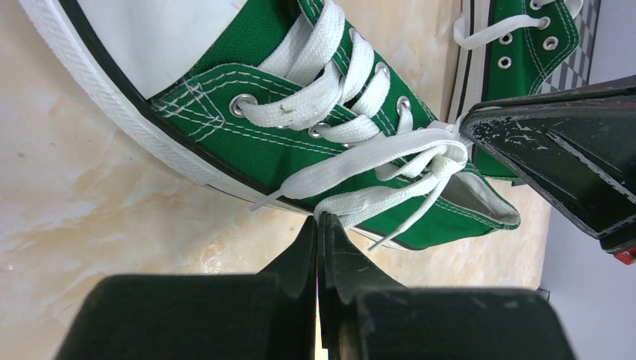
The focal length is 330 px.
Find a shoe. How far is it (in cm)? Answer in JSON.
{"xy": [246, 85], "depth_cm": 10.4}
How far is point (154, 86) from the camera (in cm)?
9.4
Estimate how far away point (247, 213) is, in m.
0.160
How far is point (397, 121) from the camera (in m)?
0.135
